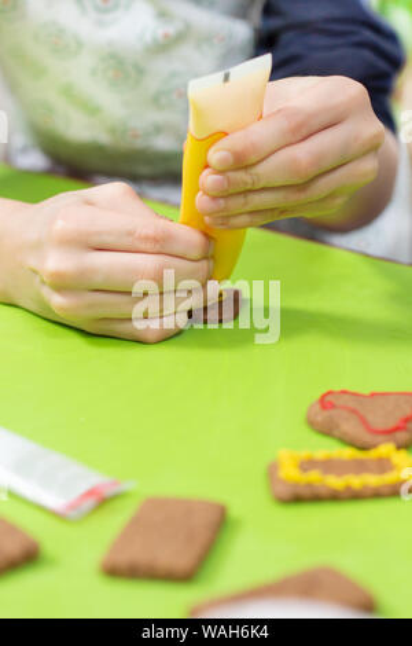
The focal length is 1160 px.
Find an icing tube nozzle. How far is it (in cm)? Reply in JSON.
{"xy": [213, 125], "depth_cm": 59.8}
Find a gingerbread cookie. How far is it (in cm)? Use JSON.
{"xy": [301, 590], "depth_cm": 46.9}
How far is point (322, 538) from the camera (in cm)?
50.6
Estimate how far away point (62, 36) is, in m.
0.862
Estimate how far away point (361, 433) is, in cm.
55.7
